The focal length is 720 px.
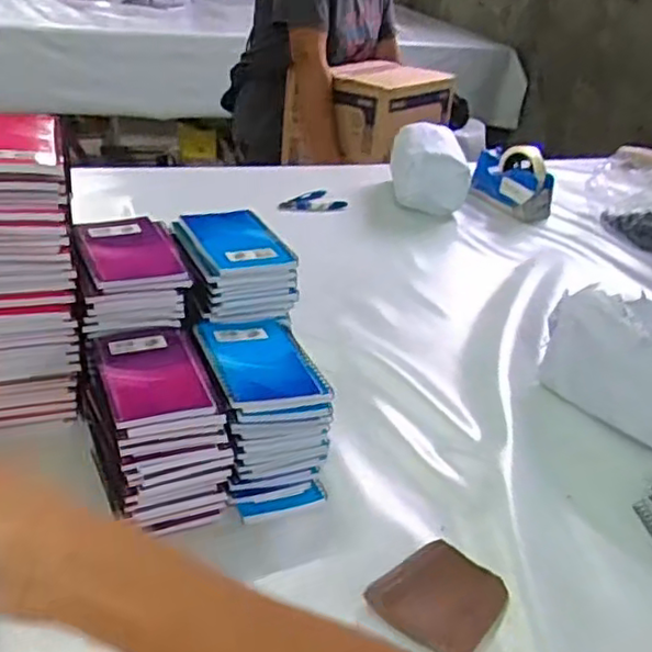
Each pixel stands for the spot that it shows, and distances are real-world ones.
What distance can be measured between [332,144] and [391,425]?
1094 millimetres

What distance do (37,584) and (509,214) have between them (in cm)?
129.0

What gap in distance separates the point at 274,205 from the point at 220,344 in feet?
2.21

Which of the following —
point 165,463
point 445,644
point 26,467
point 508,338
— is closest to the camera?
point 445,644

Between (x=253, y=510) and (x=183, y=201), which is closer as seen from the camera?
(x=253, y=510)

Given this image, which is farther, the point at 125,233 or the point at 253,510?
the point at 125,233

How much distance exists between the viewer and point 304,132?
1.80m

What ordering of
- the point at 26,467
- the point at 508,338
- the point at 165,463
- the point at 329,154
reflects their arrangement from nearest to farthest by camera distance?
the point at 165,463
the point at 26,467
the point at 508,338
the point at 329,154

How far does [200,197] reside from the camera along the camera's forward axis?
4.355 ft

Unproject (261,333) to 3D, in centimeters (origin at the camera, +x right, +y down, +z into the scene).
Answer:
(-6.3, 0.7, 71.1)

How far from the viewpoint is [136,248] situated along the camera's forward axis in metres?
0.71

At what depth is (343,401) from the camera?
33.51 inches

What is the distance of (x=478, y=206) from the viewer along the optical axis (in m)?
1.44

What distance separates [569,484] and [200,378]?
1.309 ft

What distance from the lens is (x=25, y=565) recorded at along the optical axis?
0.25 meters

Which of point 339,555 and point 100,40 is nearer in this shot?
point 339,555

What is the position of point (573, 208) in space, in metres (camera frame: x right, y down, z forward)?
(0.506, -0.241, 1.501)

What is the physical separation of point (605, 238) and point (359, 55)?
845mm

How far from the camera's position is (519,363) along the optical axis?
945mm

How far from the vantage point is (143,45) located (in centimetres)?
261.9

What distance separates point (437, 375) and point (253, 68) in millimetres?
1263

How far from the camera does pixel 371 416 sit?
817 millimetres

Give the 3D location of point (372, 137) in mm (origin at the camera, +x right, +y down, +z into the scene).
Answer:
(108, -437, 1694)
